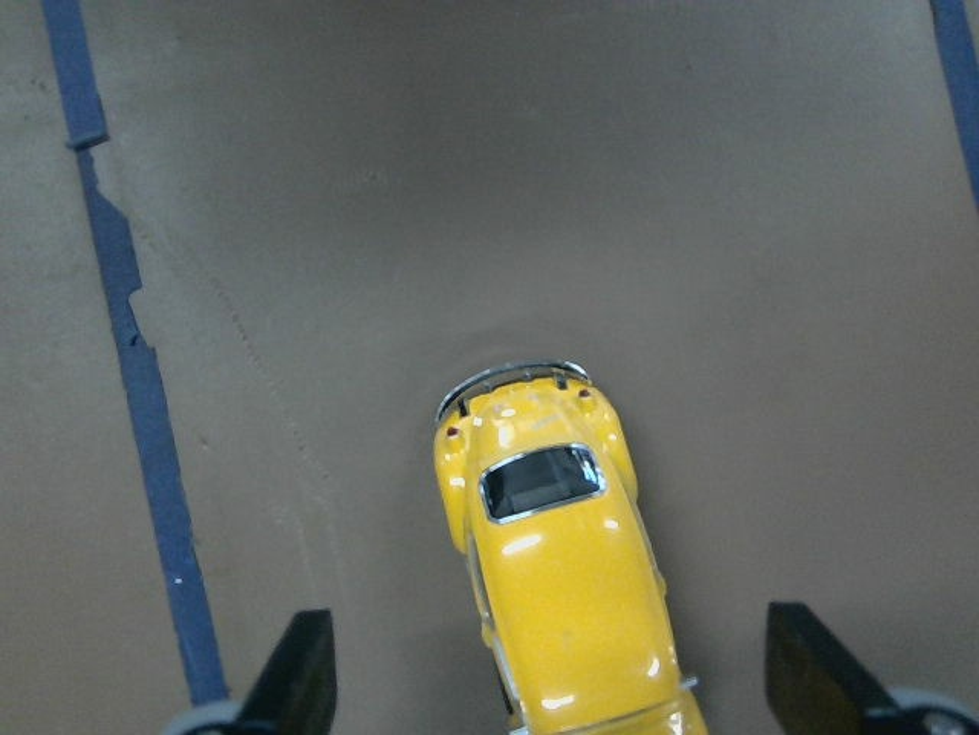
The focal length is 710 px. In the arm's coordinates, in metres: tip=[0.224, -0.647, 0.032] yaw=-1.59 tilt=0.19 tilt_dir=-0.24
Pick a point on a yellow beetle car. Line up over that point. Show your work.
Yellow beetle car: at (557, 568)
Where the gripper would land: (544, 623)
Error right in the picture ≈ 0.002 m
Error up in the picture ≈ 0.014 m
Picture right, in the arm's axes = (cos(yaw), sin(yaw)) = (cos(-1.59), sin(-1.59)) = (-0.019, -1.000)
Picture up, in the arm's axes = (-sin(yaw), cos(yaw)) = (1.000, -0.019)
Move = error right · picture right + error up · picture up = 0.002 · (-0.019, -1.000) + 0.014 · (1.000, -0.019) = (0.014, -0.002) m
Goal = tip + move = (0.224, -0.647) + (0.014, -0.002) = (0.238, -0.649) m
Distance to move = √(0.014² + (-0.002)²) = 0.014 m
Already lined up (within 0.02 m)? 0.014 < 0.02, so yes
